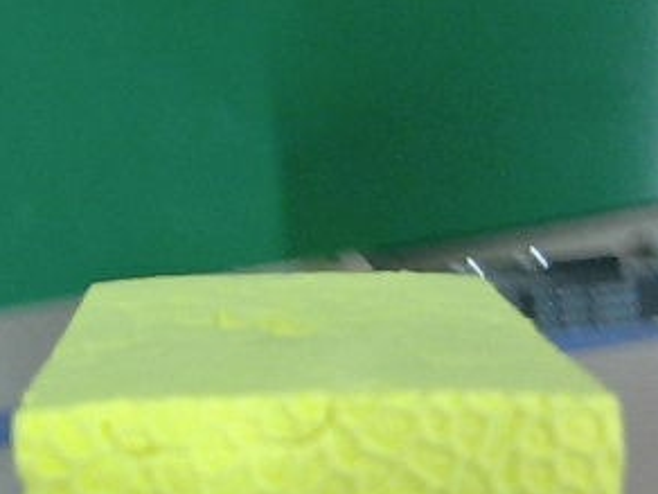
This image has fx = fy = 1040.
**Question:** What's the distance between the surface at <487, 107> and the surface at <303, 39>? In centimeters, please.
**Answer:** About 4.1 centimeters.

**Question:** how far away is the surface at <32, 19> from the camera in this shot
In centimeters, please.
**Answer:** About 20.4 centimeters.

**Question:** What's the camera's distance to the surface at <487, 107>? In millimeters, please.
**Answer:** About 218 millimeters.

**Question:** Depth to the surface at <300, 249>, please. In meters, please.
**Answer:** About 0.217 meters.

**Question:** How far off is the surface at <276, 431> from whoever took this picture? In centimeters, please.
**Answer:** About 11.7 centimeters.

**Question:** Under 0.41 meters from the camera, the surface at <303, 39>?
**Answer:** Yes.

